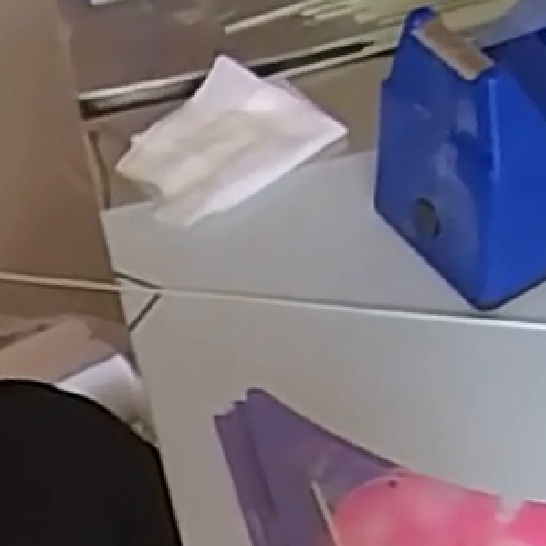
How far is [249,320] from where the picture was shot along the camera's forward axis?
441 millimetres

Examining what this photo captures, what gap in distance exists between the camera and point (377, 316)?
0.436 metres

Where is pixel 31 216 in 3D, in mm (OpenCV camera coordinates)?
(-229, -53, 1179)

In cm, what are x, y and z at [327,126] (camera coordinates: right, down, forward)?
(2.3, -6.0, 49.4)

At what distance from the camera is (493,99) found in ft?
1.214

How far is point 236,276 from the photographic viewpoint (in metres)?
0.452

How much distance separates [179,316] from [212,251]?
1.25 inches

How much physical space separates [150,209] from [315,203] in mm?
64

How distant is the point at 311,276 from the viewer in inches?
17.66

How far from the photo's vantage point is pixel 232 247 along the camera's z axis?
1.517ft

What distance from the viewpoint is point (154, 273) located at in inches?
17.98

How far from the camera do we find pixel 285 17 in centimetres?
55.1

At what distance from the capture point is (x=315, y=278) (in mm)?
448

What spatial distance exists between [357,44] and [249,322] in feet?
0.512

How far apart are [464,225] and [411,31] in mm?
68

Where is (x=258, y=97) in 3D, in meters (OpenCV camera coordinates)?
(-0.006, -0.073, 0.508)

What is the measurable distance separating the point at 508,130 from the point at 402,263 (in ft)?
0.275

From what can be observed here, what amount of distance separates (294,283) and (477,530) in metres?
0.121
